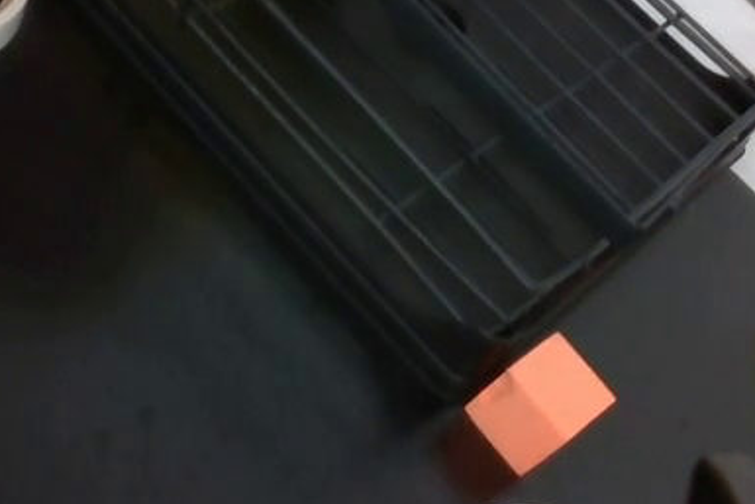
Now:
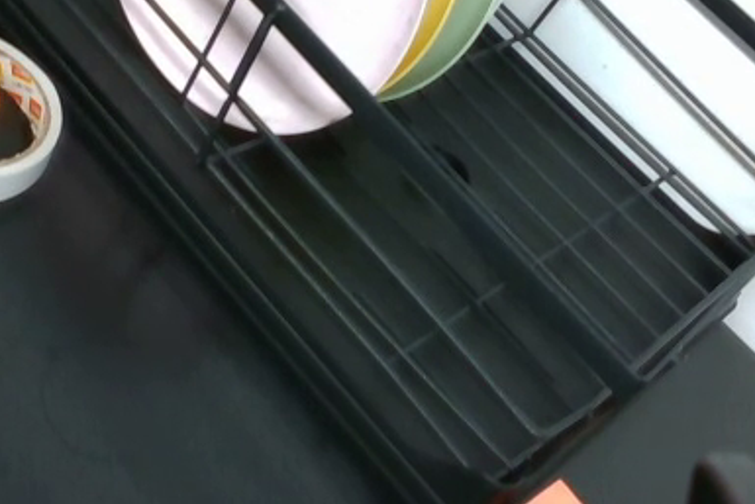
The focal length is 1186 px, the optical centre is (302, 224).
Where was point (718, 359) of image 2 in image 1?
[723, 206]
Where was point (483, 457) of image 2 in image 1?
[479, 313]
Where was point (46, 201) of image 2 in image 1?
[21, 61]
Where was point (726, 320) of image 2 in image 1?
[733, 166]
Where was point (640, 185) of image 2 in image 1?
[646, 29]
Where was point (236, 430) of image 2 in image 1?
[225, 292]
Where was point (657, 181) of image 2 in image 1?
[664, 25]
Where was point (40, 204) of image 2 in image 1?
[14, 65]
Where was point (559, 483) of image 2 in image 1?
[557, 335]
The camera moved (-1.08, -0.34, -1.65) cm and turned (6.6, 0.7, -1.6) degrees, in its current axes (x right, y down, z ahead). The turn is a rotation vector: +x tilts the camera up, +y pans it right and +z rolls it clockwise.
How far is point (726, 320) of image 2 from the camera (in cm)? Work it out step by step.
Same point in image 1: (733, 166)
Lens distortion: small
Without the rotation = (733, 166) rotated by (-6.6, -0.7, 1.6) degrees = (717, 315)
Shift in x = 717 - 726 = -9 px, too small to triangulate
Estimated depth ≈ 71.5 cm
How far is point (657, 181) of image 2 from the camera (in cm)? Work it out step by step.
Same point in image 1: (664, 25)
Lens distortion: small
Without the rotation = (664, 25) rotated by (-6.6, -0.7, 1.6) degrees = (647, 174)
Shift in x = 647 - 657 = -10 px
Pixels from centre = 647 - 302 = 345 px
Depth = (focal length × move right - pixels from centre × move ahead) / shift = (1186 × (-1.08) - 345 × (-1.65)) / (-10) = (-1280.88 - (-569.25)) / (-10) = -711.63 / (-10) = 71.2 cm
